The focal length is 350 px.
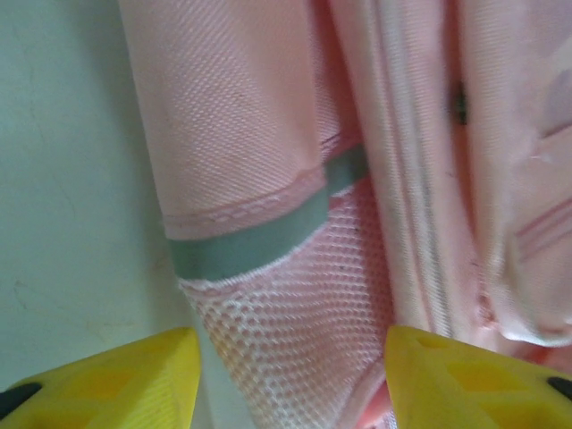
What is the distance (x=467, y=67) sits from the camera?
95 millimetres

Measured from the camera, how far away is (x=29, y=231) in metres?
0.09

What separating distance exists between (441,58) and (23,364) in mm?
137

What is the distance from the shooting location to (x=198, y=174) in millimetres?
74

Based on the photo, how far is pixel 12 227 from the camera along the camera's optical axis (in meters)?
0.09

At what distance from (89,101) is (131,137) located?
14 mm

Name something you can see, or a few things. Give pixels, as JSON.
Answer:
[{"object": "grey trim band", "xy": [260, 242]}, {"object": "mesh side pocket", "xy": [295, 313]}]

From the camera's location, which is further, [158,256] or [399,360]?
[158,256]

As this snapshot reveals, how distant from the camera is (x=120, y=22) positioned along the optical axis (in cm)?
9.9

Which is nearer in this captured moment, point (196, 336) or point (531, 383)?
point (531, 383)

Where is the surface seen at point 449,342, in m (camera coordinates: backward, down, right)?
(-0.078, 0.029, 0.037)

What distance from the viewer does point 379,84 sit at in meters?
0.09

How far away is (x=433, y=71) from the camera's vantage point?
90mm

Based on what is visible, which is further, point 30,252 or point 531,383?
point 30,252

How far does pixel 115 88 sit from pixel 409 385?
108mm

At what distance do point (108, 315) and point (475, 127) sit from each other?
0.12 meters

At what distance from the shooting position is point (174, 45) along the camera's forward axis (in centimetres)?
6.9

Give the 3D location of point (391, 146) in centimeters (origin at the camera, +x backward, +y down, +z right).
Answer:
(-9.0, -1.7, 2.7)
